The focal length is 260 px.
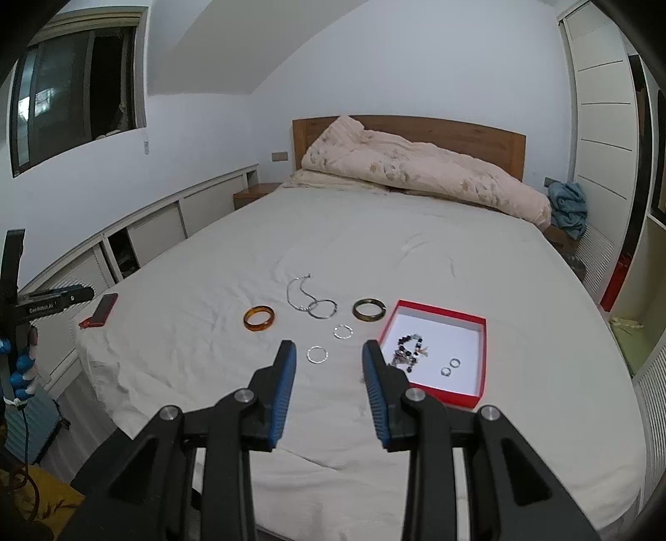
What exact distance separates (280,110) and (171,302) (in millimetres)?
1954

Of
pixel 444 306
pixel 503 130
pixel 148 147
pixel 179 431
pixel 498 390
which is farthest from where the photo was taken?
pixel 503 130

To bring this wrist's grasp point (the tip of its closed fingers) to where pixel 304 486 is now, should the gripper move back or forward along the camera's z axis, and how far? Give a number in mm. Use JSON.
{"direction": "forward", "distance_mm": 132}

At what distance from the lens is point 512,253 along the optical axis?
789mm

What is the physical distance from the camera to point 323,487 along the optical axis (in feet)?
0.856

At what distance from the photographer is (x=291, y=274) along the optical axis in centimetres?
73.0

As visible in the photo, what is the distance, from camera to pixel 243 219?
1210 mm

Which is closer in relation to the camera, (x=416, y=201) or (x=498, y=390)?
(x=498, y=390)

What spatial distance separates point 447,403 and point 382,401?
36.7 centimetres

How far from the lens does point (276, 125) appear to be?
1.934 metres

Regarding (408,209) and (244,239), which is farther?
(408,209)

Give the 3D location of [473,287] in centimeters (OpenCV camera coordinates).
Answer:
(40.2, 2.1, 63.3)

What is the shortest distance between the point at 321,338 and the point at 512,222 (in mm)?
1218

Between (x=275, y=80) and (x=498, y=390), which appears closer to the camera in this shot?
(x=498, y=390)

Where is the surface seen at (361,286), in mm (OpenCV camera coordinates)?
(83, 19, 663)

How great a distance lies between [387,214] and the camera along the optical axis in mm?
1140

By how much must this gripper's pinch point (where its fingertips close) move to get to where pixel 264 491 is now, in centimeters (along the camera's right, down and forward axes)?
(-9.1, 25.4, 12.2)

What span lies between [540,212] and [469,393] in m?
1.325

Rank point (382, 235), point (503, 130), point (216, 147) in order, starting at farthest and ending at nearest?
point (216, 147), point (503, 130), point (382, 235)

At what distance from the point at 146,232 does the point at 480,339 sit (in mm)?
1809

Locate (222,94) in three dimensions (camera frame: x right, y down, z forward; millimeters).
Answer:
(-875, -1502, 1529)

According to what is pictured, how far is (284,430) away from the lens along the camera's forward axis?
0.342m

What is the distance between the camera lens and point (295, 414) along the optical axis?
36.9 centimetres

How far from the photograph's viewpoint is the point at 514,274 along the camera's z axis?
0.670 metres

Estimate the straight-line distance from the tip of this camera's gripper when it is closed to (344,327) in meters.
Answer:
0.416

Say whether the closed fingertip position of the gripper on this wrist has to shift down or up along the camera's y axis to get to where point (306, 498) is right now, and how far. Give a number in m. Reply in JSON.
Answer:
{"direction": "down", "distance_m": 0.255}

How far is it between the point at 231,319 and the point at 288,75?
83.76 inches
